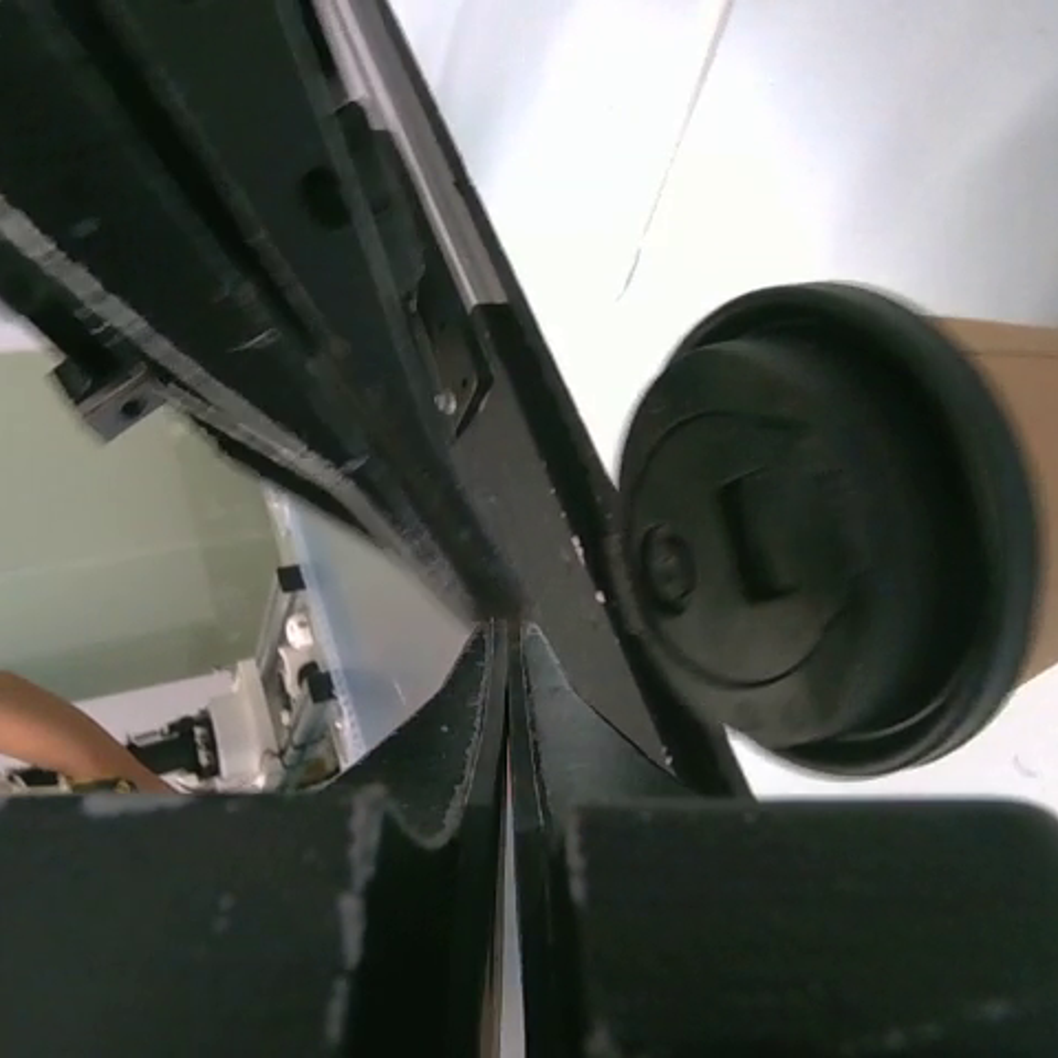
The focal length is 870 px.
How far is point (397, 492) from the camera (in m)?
0.146
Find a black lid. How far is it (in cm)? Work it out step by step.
Position in the image: (827, 494)
Edges: (813, 288), (847, 771)
Size in the image = sqrt((847 - 813)**2 + (771 - 288)**2) = 484 px
Physical size ~ 8.2 cm
Distance = focal length * physical size / size in the image = 870 * 8.2 / 484 = 14.7 cm
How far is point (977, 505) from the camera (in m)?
0.129
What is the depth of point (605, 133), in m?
0.343
